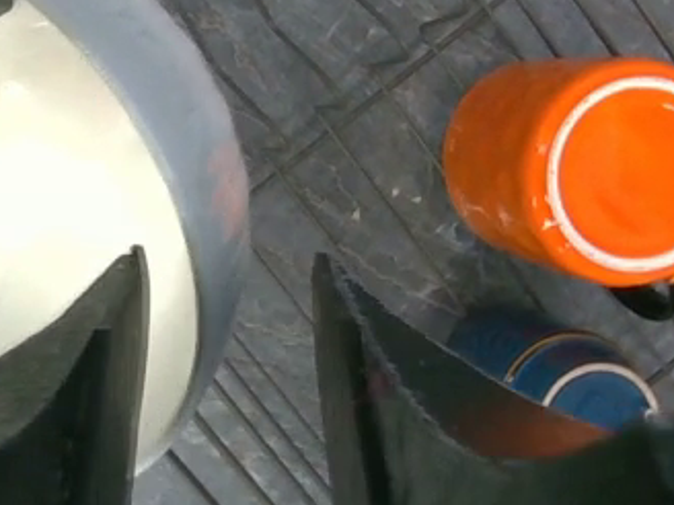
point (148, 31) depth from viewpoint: 12.2 cm
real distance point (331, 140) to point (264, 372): 11.6 cm
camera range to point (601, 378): 31.4 cm
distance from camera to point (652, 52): 40.8 cm
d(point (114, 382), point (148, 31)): 5.5 cm
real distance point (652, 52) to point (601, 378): 18.3 cm
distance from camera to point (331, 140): 38.1 cm
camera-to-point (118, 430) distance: 10.9 cm
